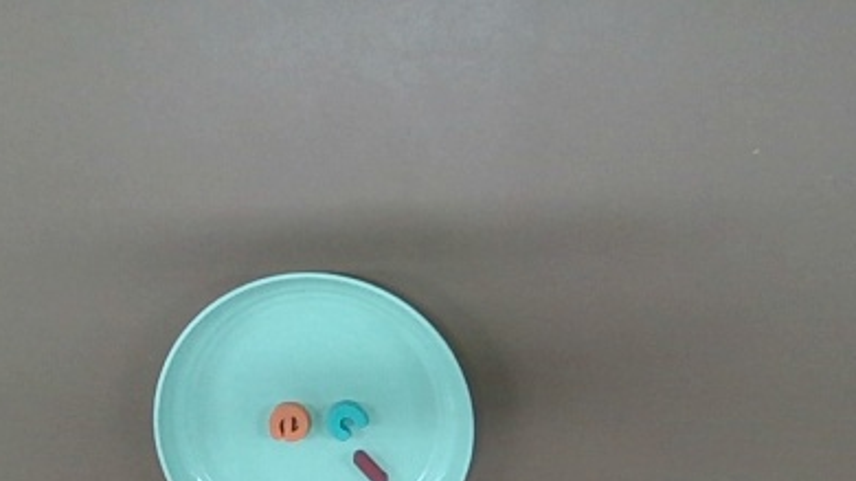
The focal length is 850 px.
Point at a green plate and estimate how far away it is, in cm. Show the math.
Location: (314, 339)
Edges: (154, 423), (472, 423)
Size in pixels = 472 − 154 = 318 px
True size ≈ 19.6 cm
Depth = focal length × true size ÷ size in pixels = 850 × 19.6 ÷ 318 = 52.4 cm
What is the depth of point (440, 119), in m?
0.506
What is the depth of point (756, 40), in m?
0.490
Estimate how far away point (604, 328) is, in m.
0.528
